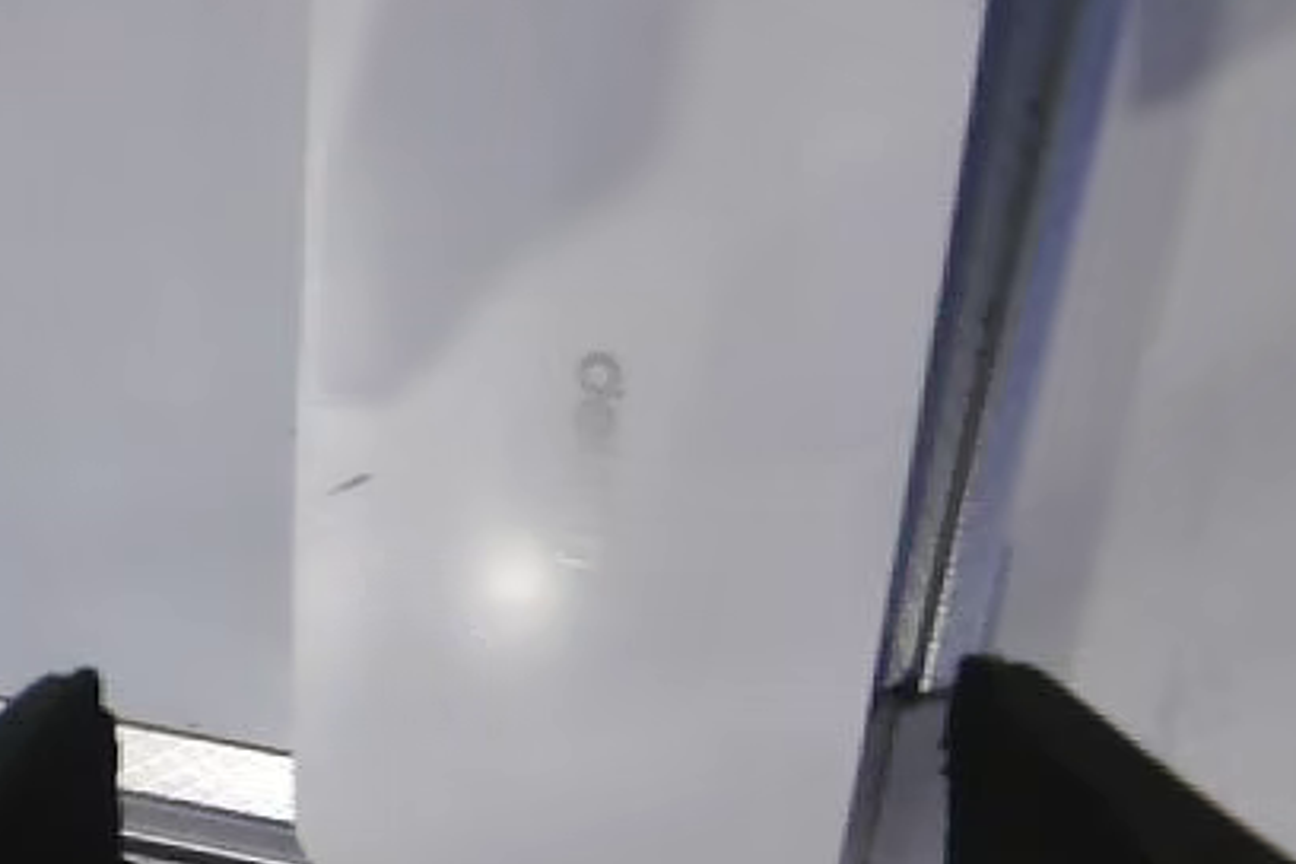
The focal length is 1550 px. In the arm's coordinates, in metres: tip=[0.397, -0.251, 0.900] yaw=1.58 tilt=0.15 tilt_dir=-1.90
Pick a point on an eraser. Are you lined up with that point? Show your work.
Eraser: pixel (643, 341)
Going straight down, the gripper lands at: (571, 538)
Gap right in the image ≈ 0.007 m
Gap up in the image ≈ 0.021 m
Image right, in the arm's axes = (cos(yaw), sin(yaw)) = (cos(1.58), sin(1.58)) = (-0.009, 1.000)
Image up, in the arm's axes = (-sin(yaw), cos(yaw)) = (-1.000, -0.009)
Move = gap right × image right + gap up × image up = 0.007 × (-0.009, 1.000) + 0.021 × (-1.000, -0.009) = (-0.021, 0.007) m
New position = tip + move = (0.397, -0.251) + (-0.021, 0.007) = (0.376, -0.244) m
Distance to move = √((-0.021)² + 0.007²) = 0.022 m
Lined up (within 0.02 m)? 0.022 ≥ 0.02, so no
